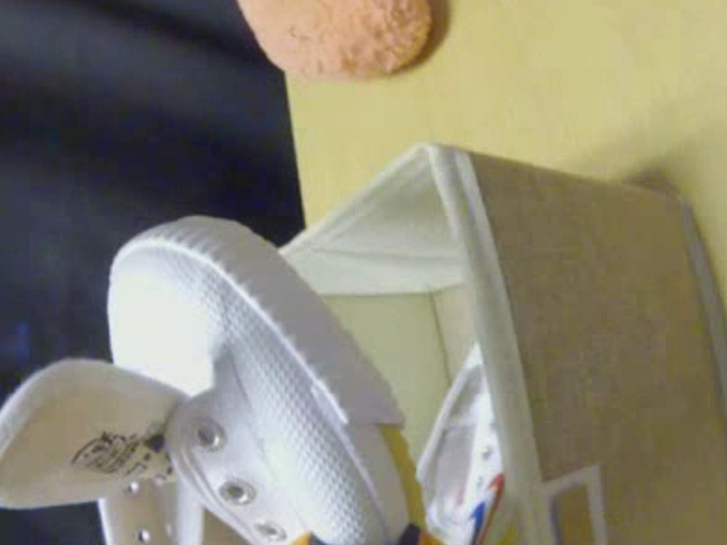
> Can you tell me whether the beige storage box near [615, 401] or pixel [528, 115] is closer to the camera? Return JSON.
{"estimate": "beige storage box near [615, 401]"}
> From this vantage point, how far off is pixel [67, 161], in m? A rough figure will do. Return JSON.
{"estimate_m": 0.61}
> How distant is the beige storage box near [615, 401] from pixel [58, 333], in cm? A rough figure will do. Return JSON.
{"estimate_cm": 57}
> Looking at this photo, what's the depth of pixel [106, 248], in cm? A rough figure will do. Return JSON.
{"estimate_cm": 62}
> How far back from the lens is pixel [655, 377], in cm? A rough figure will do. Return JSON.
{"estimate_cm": 22}
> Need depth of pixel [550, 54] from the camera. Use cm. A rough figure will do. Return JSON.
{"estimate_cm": 36}
